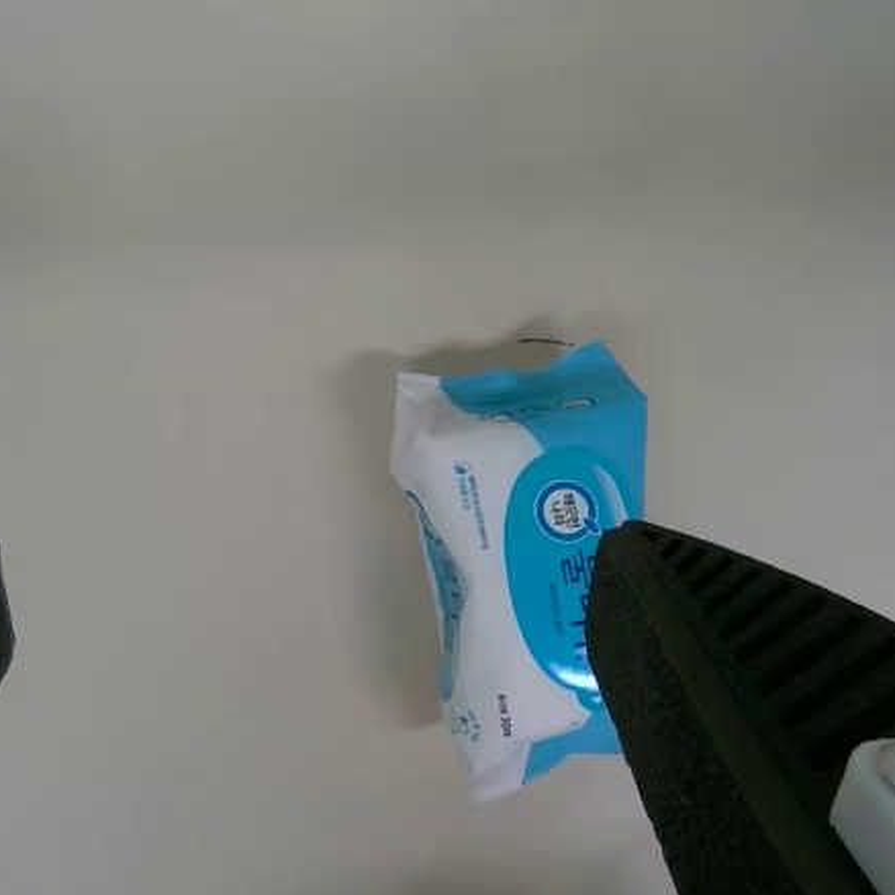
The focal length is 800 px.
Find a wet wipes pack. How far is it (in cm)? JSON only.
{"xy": [520, 464], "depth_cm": 25.4}
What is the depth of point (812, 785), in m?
0.068
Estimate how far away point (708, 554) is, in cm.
10.4
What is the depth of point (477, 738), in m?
0.257
